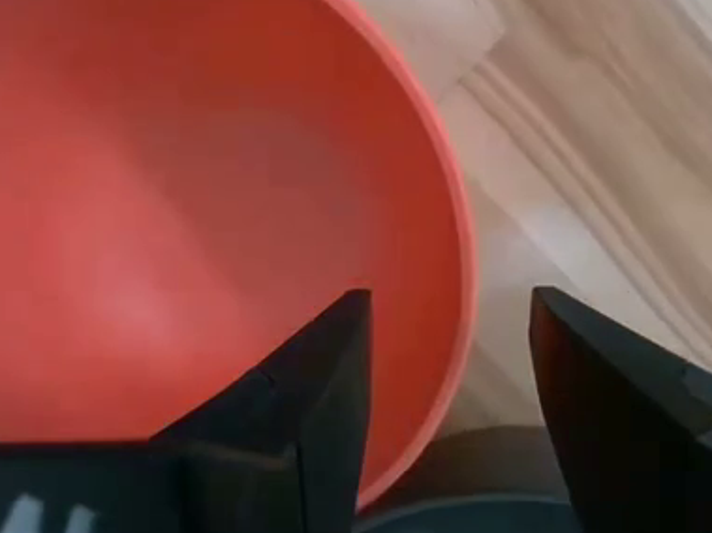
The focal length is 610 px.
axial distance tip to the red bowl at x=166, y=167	92 millimeters
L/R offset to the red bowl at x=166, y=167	86 millimeters left
